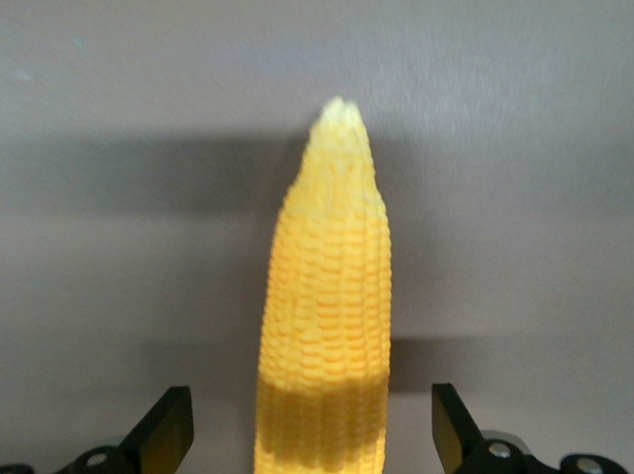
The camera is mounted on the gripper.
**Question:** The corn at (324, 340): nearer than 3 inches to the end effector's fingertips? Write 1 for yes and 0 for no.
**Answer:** 1

